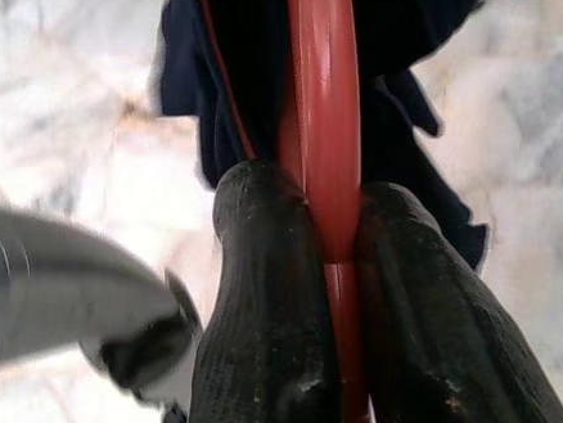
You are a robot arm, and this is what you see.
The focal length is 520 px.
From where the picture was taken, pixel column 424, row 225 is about 7.7 cm away.
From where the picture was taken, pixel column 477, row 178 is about 81.9 cm away.
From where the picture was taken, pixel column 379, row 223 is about 7.9 cm away.
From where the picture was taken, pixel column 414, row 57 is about 13.5 cm away.
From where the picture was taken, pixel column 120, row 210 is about 93.0 cm away.
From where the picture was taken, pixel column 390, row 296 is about 6.7 cm away.
